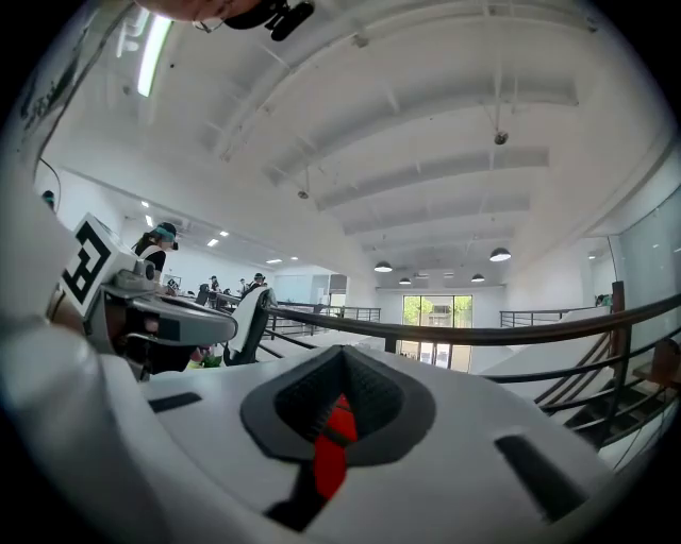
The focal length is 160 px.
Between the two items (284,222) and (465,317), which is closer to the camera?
(284,222)

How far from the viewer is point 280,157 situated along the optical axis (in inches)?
110.74

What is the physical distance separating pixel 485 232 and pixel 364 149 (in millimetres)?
4682

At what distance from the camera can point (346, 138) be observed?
2.284m

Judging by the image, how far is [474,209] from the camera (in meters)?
3.485

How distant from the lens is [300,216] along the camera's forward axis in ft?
13.743

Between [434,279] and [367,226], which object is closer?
[367,226]

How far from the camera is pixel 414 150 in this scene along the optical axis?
243.8cm

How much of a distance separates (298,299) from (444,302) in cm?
680.6

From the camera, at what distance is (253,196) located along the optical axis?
3.078 meters

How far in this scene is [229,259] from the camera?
6568 mm

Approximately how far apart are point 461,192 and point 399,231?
2375mm

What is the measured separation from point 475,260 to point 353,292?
17.892 ft

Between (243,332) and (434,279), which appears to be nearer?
(243,332)

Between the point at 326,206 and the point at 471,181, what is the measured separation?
12.238 feet

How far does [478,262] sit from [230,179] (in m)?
8.944

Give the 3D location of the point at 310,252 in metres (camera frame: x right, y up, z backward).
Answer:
(-0.915, 0.428, -4.526)

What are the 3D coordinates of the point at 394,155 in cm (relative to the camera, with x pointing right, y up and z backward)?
(100.9, 216.4, -265.4)

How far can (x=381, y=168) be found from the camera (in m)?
3.048

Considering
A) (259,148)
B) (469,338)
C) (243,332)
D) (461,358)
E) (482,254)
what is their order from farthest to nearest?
(461,358) > (482,254) > (259,148) > (243,332) > (469,338)

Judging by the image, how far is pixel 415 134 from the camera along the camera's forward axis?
209.1cm

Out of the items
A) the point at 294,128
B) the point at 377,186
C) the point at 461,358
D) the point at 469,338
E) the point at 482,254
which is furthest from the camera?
the point at 461,358

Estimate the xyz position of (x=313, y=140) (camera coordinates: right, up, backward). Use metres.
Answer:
(-0.518, 2.288, -2.430)
